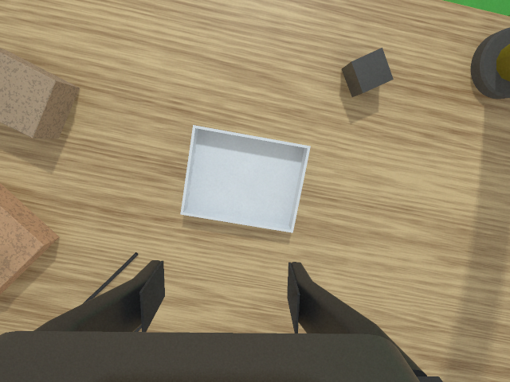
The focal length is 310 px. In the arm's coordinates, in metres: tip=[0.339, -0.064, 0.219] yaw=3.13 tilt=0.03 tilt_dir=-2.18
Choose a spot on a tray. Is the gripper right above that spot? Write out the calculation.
Tray: at (244, 179)
Spot straight below the gripper: (240, 179)
Offset right in the picture: about 0.005 m
Offset up in the picture: about 0.001 m
Picture right, in the arm's axes = (cos(yaw), sin(yaw)) = (cos(3.13), sin(3.13)) = (-1.000, 0.012)
Picture up, in the arm's axes = (-sin(yaw), cos(yaw)) = (-0.012, -1.000)
Move = offset right * picture right + offset up * picture up = 0.005 * (-1.000, 0.012) + 0.001 * (-0.012, -1.000) = (-0.005, -0.001) m
Target = tip + move = (0.339, -0.064) + (-0.005, -0.001) = (0.334, -0.065) m
Distance to move = sqrt((-0.005)^2 + (-0.001)^2) = 0.005 m
Lined up (within 0.02 m)? 0.005 < 0.02, so yes
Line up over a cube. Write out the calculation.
Cube: at (367, 72)
Spot straight below the gripper: (240, 179)
Offset right in the picture: about 0.157 m
Offset up in the picture: about 0.143 m
Picture right, in the arm's axes = (cos(yaw), sin(yaw)) = (cos(3.13), sin(3.13)) = (-1.000, 0.012)
Picture up, in the arm's axes = (-sin(yaw), cos(yaw)) = (-0.012, -1.000)
Move = offset right * picture right + offset up * picture up = 0.157 * (-1.000, 0.012) + 0.143 * (-0.012, -1.000) = (-0.159, -0.141) m
Target = tip + move = (0.339, -0.064) + (-0.159, -0.141) = (0.180, -0.205) m
Distance to move = sqrt((-0.159)^2 + (-0.141)^2) = 0.213 m
Lined up to begin with (within 0.02 m)? 0.213 >= 0.02, so no
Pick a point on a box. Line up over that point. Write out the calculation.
Box: at (33, 98)
Spot straight below the gripper: (240, 179)
Offset right in the picture: about -0.247 m
Offset up in the picture: about 0.101 m
Picture right, in the arm's axes = (cos(yaw), sin(yaw)) = (cos(3.13), sin(3.13)) = (-1.000, 0.012)
Picture up, in the arm's axes = (-sin(yaw), cos(yaw)) = (-0.012, -1.000)
Move = offset right * picture right + offset up * picture up = -0.247 * (-1.000, 0.012) + 0.101 * (-0.012, -1.000) = (0.246, -0.104) m
Target = tip + move = (0.339, -0.064) + (0.246, -0.104) = (0.585, -0.168) m
Distance to move = sqrt(0.246^2 + (-0.104)^2) = 0.267 m
Lined up to begin with (within 0.02 m)? 0.267 >= 0.02, so no
